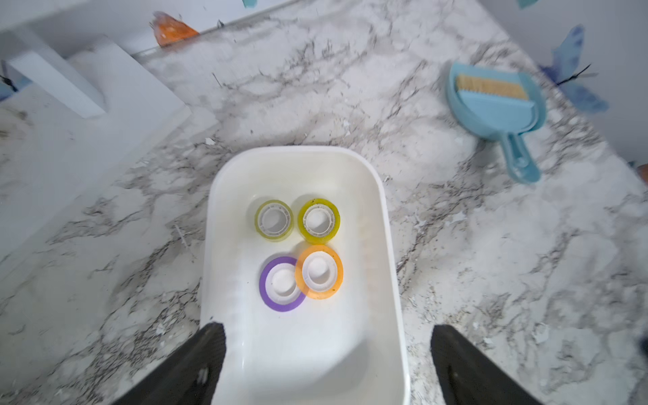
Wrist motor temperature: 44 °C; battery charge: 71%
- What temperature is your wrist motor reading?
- 44 °C
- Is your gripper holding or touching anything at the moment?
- No, my gripper is open and isn't holding anything.
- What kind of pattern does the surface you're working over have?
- Grey marble-like veins on white
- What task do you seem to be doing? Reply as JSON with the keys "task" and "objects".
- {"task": "picking up or placing rolls of tape in a white bin", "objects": ["rolls of tape", "white bin"]}
